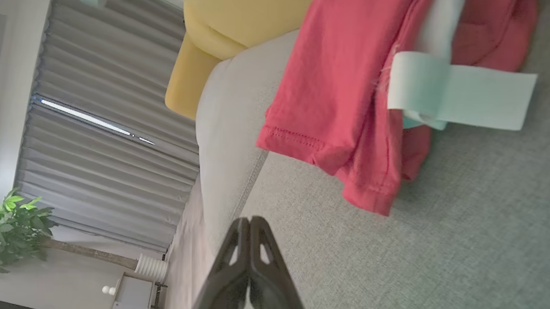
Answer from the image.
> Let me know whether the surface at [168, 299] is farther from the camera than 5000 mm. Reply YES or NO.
NO.
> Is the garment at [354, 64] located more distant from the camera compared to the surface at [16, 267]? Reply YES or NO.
NO.
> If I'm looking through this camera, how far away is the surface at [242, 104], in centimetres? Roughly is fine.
76 cm.
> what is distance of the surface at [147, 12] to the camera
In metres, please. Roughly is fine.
3.27 m.
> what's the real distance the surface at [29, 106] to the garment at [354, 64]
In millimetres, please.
4099 mm.
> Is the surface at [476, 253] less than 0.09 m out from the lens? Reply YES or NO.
NO.
